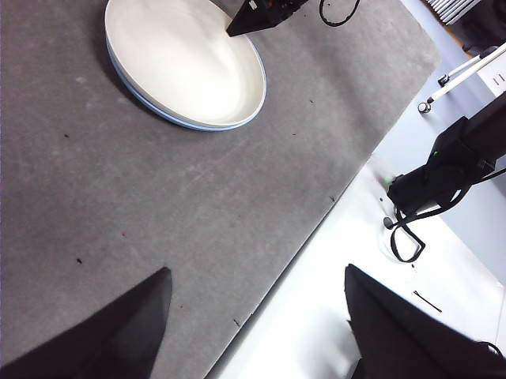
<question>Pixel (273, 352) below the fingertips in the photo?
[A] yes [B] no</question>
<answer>[A]</answer>
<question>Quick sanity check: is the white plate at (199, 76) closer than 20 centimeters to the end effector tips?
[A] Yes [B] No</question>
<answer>[B]</answer>
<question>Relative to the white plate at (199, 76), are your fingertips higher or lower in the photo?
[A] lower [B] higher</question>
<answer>[A]</answer>
